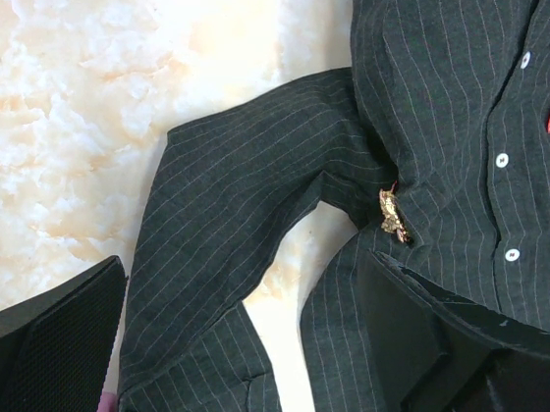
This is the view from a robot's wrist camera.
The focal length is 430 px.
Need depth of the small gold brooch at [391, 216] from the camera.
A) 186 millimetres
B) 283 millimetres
B) 283 millimetres
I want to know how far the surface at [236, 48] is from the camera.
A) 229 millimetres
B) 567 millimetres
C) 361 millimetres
C) 361 millimetres
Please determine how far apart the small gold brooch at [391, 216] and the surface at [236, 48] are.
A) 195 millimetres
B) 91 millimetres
A) 195 millimetres
